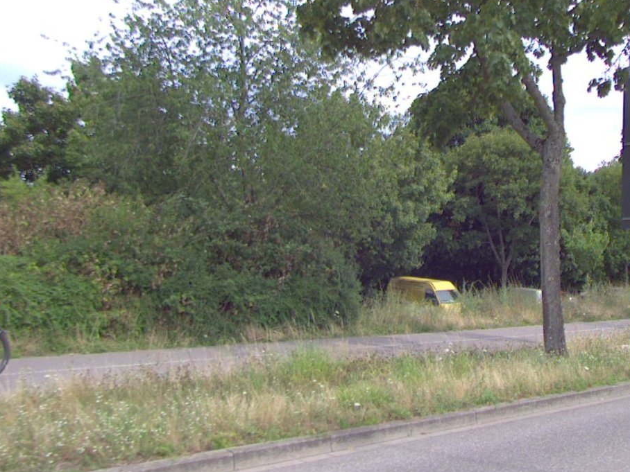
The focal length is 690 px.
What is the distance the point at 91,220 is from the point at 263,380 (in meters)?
8.08

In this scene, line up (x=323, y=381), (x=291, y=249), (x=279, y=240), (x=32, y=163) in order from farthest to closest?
(x=32, y=163)
(x=279, y=240)
(x=291, y=249)
(x=323, y=381)

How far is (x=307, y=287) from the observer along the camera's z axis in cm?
1480

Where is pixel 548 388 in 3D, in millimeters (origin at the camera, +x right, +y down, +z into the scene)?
(2907, 1830, 8316)

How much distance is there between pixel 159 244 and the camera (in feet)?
43.9

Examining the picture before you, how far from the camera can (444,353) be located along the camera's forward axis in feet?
33.9

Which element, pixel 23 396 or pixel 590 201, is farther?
pixel 590 201

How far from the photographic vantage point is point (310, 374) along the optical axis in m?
8.09

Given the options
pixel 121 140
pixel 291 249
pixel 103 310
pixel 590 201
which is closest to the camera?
pixel 103 310

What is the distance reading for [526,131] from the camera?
37.5 ft

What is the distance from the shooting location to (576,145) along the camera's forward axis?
167 ft

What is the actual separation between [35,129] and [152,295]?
53.5 ft

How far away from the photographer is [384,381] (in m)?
8.02

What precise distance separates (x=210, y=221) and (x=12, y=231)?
3842 mm

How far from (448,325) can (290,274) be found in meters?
4.15

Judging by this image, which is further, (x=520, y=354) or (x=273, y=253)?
(x=273, y=253)

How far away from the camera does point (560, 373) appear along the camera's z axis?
351 inches

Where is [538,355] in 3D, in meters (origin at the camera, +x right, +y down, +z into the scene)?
(3.30, 1.71, 9.92)

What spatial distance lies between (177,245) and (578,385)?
7.82 m

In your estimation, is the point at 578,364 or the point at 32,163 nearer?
the point at 578,364

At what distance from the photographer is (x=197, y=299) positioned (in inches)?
507

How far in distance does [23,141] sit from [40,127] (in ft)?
9.89

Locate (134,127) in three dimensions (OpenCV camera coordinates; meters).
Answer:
(-4.69, -2.69, 18.60)
